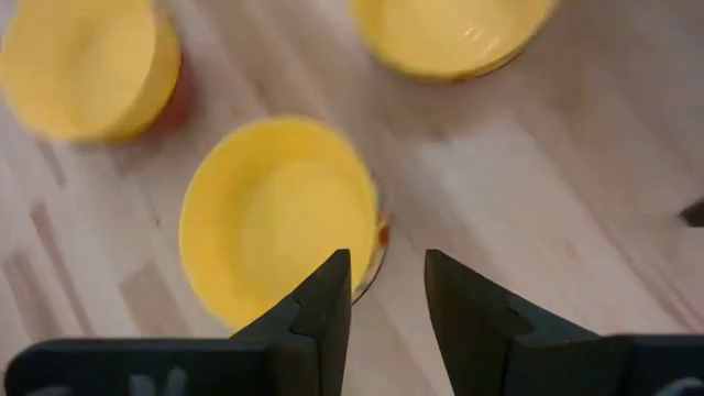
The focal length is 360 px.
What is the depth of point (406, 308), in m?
0.25
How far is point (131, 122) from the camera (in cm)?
22.7
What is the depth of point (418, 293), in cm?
25.3
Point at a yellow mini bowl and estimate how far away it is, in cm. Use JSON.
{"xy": [441, 39], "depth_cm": 24.0}
